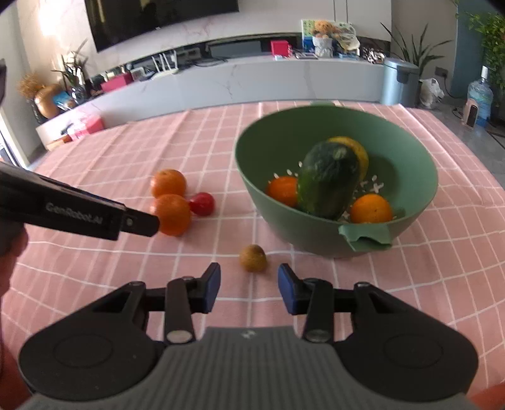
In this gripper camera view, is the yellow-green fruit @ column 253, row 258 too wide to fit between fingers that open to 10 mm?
Yes.
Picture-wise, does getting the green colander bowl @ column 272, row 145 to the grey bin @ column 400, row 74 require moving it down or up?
Up.
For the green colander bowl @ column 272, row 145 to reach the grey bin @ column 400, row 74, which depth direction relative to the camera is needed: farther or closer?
Farther.
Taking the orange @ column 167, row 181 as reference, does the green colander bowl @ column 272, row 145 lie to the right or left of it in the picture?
Right.
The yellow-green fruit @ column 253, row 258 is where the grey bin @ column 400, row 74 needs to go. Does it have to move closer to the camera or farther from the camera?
Closer.
